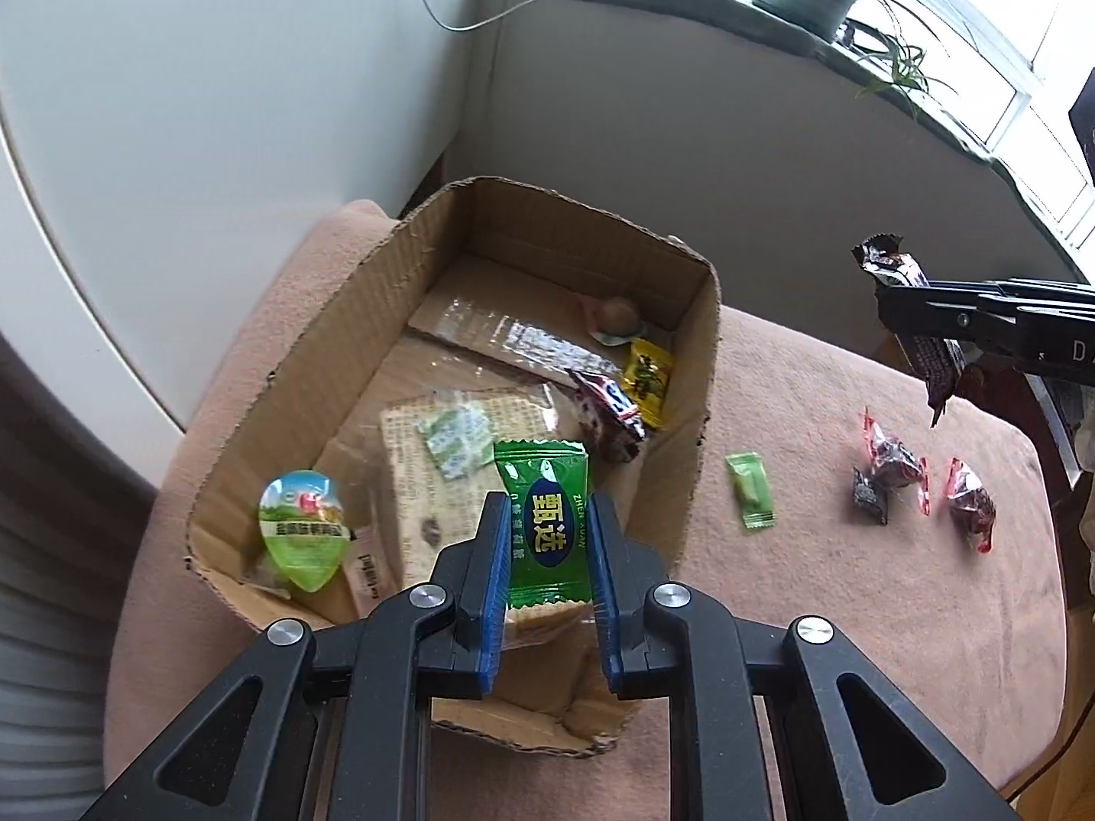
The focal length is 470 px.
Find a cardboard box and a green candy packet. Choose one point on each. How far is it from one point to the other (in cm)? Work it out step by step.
Cardboard box: pixel (483, 227), depth ≈ 29.1 cm
Green candy packet: pixel (542, 475), depth ≈ 12.0 cm
Offset in the image plane ≈ 13.2 cm
Depth offset = 29.1 - 12.0 = 17.1 cm
Total distance = √(offset in the image plane² + depth offset²) = √(13.2² + 17.1²) = 21.6 cm
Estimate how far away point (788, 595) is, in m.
0.219
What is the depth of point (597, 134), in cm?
63.3
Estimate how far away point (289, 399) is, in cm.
17.7
